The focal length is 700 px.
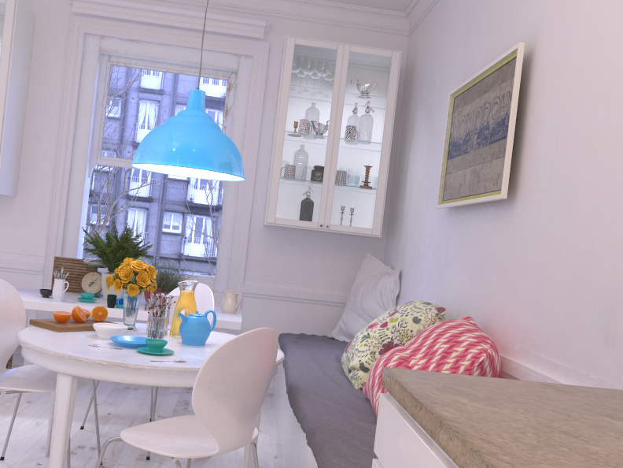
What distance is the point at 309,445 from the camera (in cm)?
248

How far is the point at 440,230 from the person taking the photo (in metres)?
3.89

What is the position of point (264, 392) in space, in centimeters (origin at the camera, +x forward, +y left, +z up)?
(232, 16, -53)

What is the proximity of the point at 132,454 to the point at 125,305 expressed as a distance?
0.77m

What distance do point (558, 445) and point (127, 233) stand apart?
373 cm

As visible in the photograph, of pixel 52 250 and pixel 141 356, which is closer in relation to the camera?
pixel 141 356

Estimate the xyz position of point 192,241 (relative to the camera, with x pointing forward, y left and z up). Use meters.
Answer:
(8.48, 1.45, -0.09)

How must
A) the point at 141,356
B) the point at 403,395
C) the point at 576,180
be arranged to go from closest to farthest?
1. the point at 403,395
2. the point at 576,180
3. the point at 141,356

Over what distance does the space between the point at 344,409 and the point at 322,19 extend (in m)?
3.38

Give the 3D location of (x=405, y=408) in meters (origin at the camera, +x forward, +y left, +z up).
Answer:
(1.47, -0.20, -0.37)

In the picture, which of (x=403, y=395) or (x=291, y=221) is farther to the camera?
(x=291, y=221)

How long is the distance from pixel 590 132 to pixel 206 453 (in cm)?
161

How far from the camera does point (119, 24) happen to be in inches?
202

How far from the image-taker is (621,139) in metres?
2.08

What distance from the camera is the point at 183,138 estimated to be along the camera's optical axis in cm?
322

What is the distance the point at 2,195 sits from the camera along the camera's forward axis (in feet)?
16.0

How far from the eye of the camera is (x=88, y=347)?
271 cm

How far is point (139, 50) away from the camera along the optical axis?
5180 mm

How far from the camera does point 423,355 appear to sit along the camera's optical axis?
106 inches

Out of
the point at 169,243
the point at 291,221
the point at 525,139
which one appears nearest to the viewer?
the point at 525,139

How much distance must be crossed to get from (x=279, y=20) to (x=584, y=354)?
3825 mm

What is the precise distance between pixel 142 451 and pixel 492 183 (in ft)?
7.01

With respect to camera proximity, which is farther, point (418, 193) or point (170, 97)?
point (170, 97)
